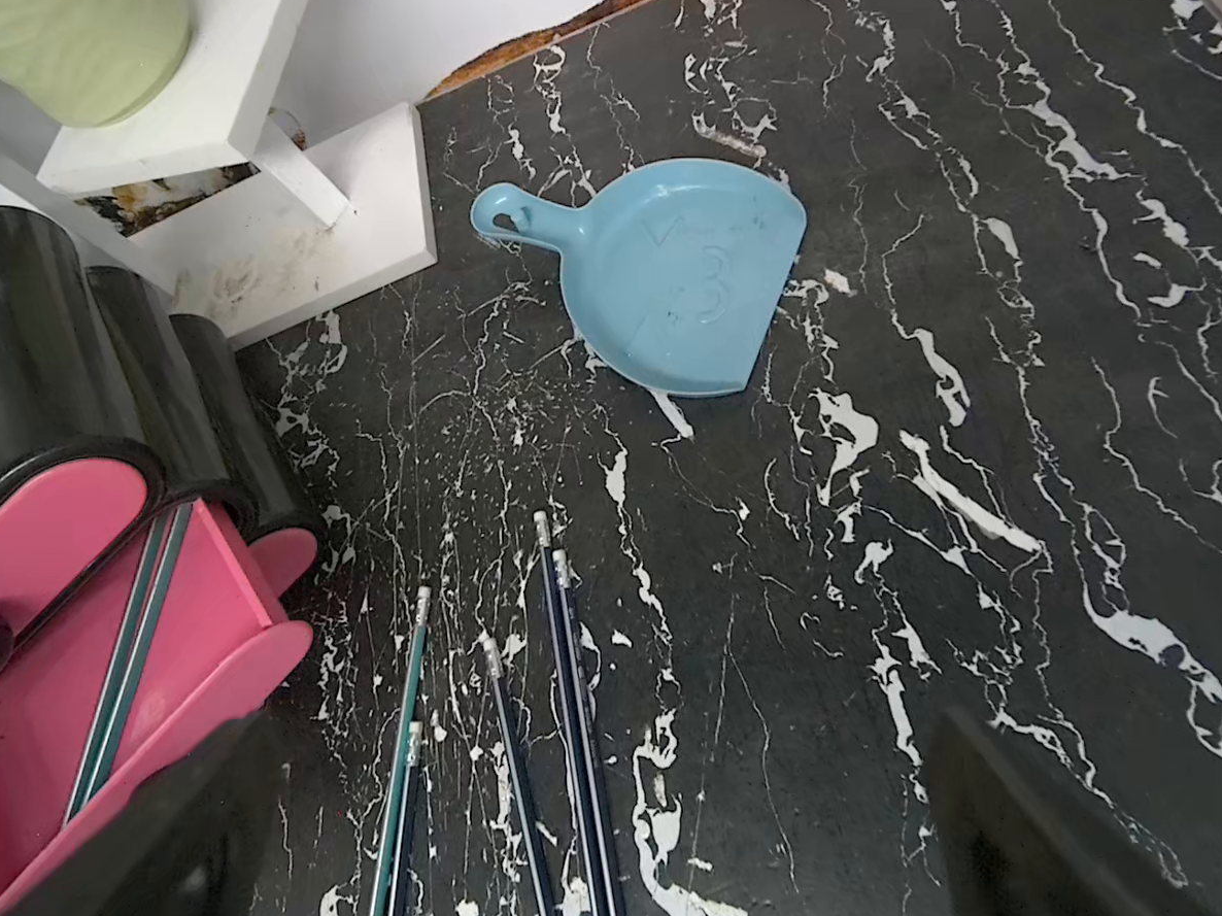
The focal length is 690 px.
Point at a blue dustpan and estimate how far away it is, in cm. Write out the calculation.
Location: (677, 251)
Endpoints: (479, 195), (774, 306)
Size in the image = √((774 − 479)² + (306 − 195)²) = 315 px
Physical size ≈ 20.2 cm
Depth = focal length × physical size / size in the image = 690 × 20.2 / 315 = 44.2 cm
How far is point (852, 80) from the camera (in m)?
0.443
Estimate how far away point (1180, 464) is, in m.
0.304
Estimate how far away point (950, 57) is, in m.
0.426
